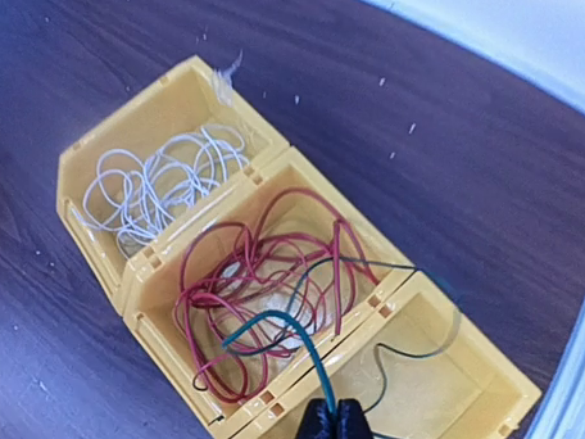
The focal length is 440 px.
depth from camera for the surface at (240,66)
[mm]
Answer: 424
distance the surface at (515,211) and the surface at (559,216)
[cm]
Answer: 4.8
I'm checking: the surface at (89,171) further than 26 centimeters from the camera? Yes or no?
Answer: yes
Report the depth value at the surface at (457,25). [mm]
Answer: 433
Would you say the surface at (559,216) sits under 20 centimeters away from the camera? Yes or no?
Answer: no
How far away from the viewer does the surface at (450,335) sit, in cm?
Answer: 26.7
